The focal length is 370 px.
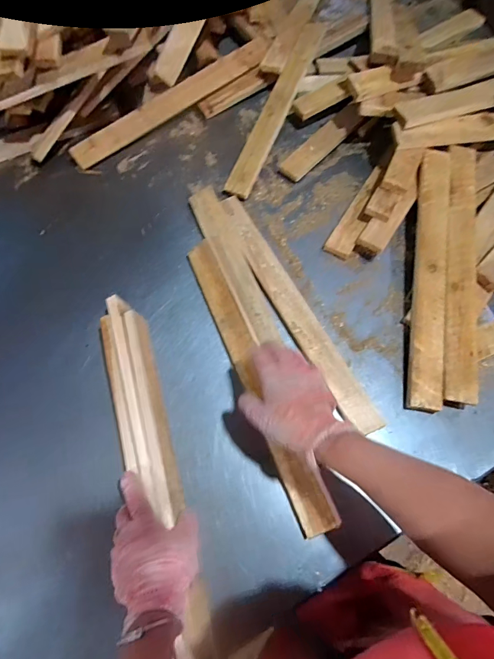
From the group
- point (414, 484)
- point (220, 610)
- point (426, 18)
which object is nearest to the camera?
point (414, 484)

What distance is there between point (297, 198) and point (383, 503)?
59.8cm

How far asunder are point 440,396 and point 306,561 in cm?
31.7

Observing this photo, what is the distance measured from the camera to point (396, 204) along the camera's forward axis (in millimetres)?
702

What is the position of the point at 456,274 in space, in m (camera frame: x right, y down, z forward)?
(0.366, -0.096, 0.654)

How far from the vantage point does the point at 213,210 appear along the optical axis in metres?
0.722

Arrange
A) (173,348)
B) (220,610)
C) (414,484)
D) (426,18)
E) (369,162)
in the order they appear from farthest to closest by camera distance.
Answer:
(426,18) → (369,162) → (173,348) → (220,610) → (414,484)

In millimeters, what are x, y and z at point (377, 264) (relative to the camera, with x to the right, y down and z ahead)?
(244, -121, 702)

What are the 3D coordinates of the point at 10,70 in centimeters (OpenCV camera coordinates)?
(-40.0, -43.7, 63.3)

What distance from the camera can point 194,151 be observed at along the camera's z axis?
816 mm

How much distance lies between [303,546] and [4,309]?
613 millimetres

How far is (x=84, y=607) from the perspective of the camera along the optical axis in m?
0.494

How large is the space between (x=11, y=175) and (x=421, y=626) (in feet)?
3.136

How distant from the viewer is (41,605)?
49.3cm

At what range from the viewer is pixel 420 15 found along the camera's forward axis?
1.110 meters

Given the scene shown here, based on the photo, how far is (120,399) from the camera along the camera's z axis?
54.9cm

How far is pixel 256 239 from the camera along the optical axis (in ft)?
2.334

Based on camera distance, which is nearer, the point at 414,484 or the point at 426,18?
the point at 414,484

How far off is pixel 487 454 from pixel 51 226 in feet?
2.831

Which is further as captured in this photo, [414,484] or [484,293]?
[484,293]

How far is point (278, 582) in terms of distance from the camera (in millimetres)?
513

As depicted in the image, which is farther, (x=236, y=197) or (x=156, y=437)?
(x=236, y=197)

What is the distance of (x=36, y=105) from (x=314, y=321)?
72.1cm
